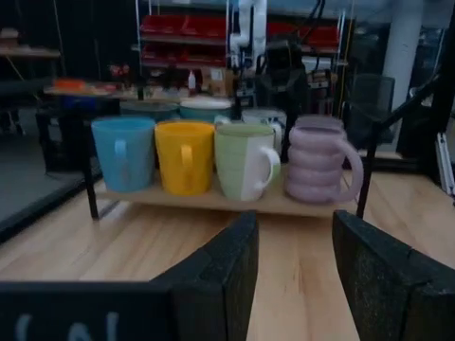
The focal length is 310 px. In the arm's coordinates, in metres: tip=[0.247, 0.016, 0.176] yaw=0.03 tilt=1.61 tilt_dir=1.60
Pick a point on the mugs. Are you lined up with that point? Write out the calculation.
Mugs: at (243, 162)
Going straight down, the gripper lands: below the picture
Gap right in the picture: about -0.047 m
Gap up in the picture: about 0.301 m
Picture right, in the arm's axes = (cos(yaw), sin(yaw)) = (cos(0.03), sin(0.03)) = (1.000, 0.030)
Picture up, in the arm's axes = (-sin(yaw), cos(yaw)) = (-0.030, 1.000)
Move = gap right * picture right + gap up * picture up = -0.047 * (1.000, 0.030) + 0.301 * (-0.030, 1.000) = (-0.056, 0.300) m
Target = tip + move = (0.247, 0.016) + (-0.056, 0.300) = (0.191, 0.316) m
Length of the move = sqrt((-0.056)^2 + 0.300^2) = 0.305 m
Lined up (within 0.02 m)? 0.305 >= 0.02, so no
